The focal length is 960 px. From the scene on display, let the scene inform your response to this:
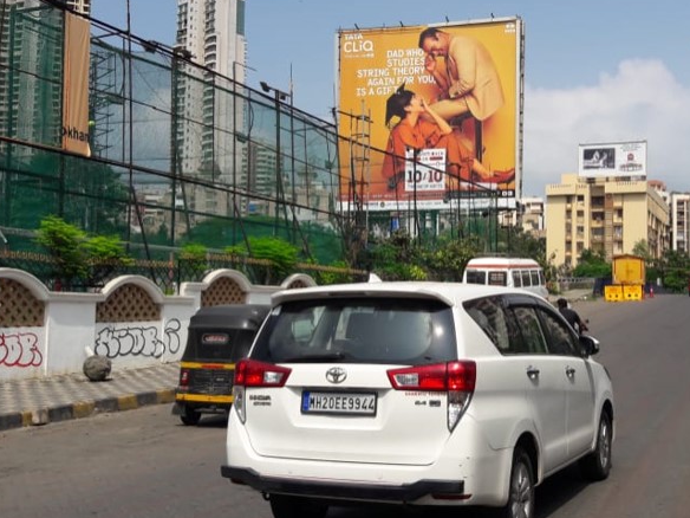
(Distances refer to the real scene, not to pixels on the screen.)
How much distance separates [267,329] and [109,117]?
17.7 meters

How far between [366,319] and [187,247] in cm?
1633

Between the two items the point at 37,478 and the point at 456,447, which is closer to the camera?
the point at 456,447

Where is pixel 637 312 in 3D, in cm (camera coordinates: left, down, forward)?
(-1269, 233, 4118)

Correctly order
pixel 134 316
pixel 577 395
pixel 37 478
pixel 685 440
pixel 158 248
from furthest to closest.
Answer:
1. pixel 158 248
2. pixel 134 316
3. pixel 685 440
4. pixel 37 478
5. pixel 577 395

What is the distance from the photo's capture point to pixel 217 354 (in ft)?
41.0

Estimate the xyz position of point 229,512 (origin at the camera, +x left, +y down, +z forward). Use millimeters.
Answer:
(844, 1859, 7064)

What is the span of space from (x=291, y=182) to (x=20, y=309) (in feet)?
49.5

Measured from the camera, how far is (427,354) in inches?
220

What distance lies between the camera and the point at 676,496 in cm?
780

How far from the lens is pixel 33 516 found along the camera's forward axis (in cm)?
705

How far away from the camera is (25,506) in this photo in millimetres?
7409

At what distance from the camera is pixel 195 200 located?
24739 millimetres

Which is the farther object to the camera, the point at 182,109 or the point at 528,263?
the point at 528,263

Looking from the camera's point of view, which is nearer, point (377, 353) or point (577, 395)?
point (377, 353)

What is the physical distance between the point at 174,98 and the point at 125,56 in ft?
6.72

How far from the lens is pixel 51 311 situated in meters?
16.7

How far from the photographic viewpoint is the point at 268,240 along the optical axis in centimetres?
2535

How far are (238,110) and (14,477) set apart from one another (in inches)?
774

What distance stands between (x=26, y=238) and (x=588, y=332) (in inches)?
710

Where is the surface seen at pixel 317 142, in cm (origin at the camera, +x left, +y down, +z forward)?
(95, -402, 3311)

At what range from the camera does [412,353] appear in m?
5.62

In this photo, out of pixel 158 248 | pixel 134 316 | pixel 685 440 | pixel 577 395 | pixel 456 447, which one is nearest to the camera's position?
pixel 456 447
